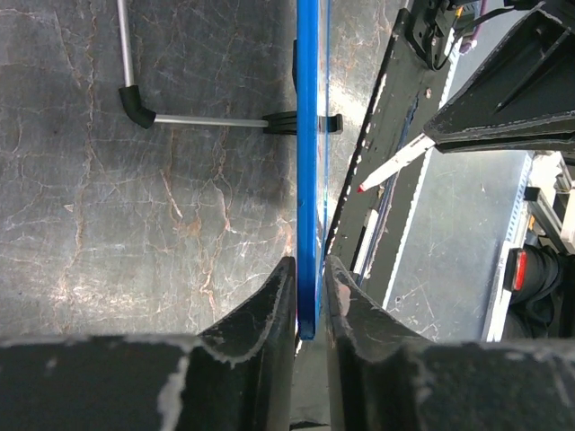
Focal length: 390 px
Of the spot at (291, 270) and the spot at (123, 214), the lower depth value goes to the spot at (291, 270).
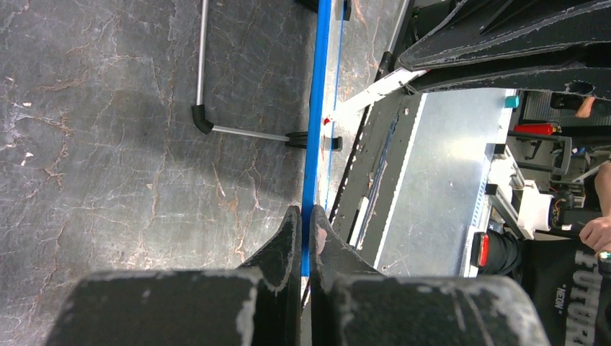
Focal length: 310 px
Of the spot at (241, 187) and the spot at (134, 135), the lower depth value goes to the spot at (134, 135).
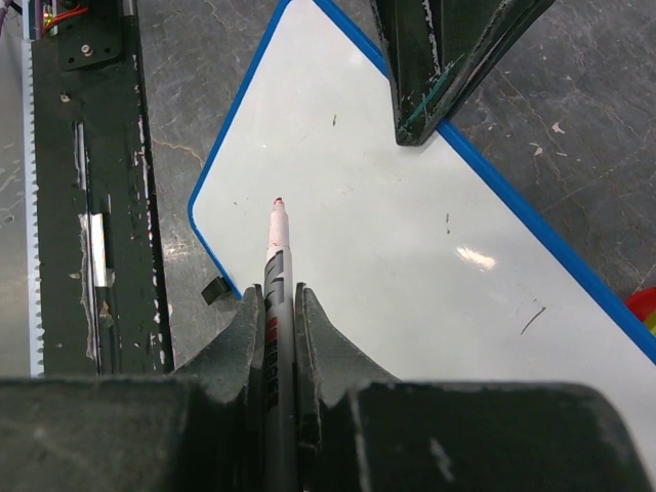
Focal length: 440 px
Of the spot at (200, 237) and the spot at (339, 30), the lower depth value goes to the spot at (339, 30).
